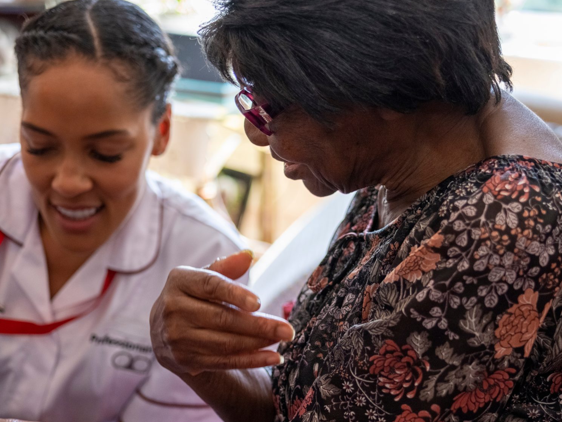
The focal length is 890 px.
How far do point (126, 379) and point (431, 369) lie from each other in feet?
2.39

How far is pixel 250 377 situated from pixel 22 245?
0.47 m

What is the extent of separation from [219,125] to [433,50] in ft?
8.17

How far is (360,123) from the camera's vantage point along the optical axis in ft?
2.96

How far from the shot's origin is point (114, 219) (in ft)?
4.63

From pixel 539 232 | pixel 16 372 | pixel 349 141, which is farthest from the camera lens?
pixel 16 372

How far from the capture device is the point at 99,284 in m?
1.39

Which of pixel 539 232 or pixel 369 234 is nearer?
pixel 539 232

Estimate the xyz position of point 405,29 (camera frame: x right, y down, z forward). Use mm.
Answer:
(114, -164, 820)

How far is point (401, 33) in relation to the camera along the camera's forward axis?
2.70ft

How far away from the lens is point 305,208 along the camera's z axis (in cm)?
374

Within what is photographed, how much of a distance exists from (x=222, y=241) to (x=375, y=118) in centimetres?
59

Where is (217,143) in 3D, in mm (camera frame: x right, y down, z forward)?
(-236, -250, 3353)

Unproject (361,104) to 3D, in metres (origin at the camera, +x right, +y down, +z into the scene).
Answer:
(0.08, -0.10, 0.87)

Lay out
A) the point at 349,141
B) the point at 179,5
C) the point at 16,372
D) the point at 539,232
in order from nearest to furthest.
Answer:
the point at 539,232, the point at 349,141, the point at 16,372, the point at 179,5

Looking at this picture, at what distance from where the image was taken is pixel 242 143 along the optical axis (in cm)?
357

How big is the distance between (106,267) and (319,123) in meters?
0.61

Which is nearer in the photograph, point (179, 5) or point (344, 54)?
point (344, 54)

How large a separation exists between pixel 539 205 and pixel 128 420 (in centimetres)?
86

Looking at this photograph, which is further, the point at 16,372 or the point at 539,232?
the point at 16,372

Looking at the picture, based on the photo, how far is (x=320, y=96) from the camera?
863 millimetres

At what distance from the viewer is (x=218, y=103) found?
314 centimetres

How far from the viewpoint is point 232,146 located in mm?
3386
